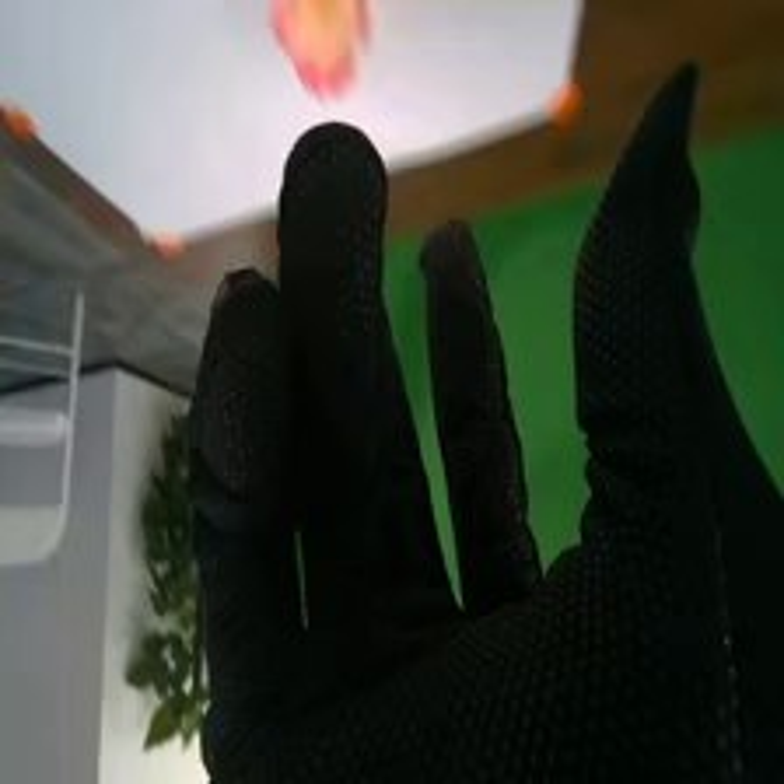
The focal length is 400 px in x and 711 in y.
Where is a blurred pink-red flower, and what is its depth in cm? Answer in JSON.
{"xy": [323, 36], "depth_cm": 17.5}
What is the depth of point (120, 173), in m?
0.247
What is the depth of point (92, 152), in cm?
23.2
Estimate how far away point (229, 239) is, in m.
0.310
